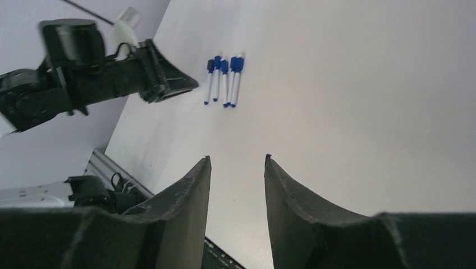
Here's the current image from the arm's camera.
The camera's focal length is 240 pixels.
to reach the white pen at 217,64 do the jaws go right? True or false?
False.

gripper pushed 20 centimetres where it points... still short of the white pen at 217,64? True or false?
True.

